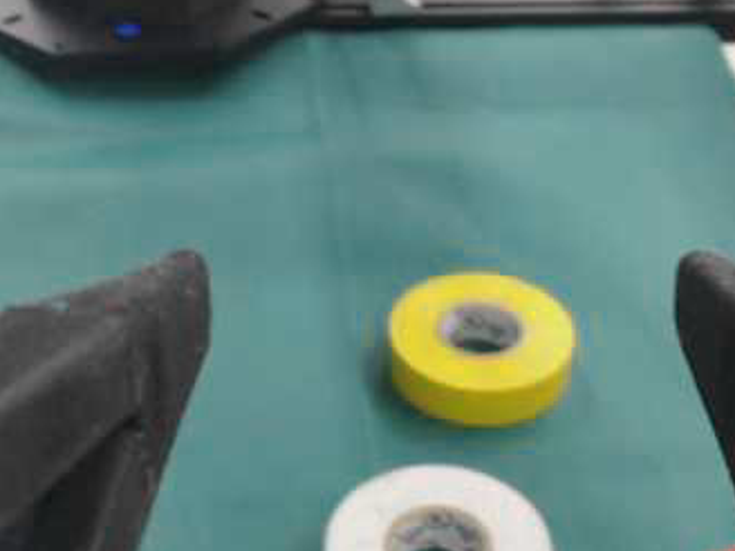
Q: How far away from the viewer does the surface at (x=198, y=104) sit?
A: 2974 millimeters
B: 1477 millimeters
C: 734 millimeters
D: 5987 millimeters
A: C
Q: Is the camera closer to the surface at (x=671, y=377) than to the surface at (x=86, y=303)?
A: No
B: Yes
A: A
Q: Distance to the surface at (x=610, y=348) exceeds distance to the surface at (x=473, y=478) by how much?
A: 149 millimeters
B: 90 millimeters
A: B
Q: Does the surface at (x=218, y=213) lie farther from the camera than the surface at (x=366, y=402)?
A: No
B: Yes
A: B
